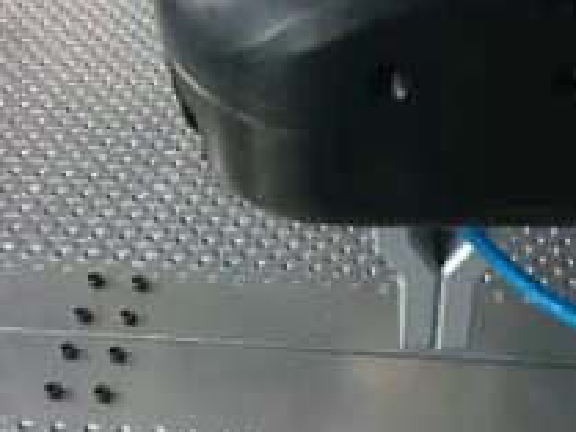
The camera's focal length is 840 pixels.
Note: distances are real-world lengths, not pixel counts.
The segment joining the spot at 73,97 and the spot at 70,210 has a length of 13.8 cm.
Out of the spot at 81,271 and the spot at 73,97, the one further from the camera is the spot at 73,97.
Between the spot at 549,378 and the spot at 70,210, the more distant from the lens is the spot at 70,210.
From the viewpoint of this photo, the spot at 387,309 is 55.8 cm away.
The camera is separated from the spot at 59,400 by 52.3 cm.
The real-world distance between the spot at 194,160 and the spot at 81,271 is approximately 13.2 cm.
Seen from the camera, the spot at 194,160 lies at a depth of 67.6 cm.
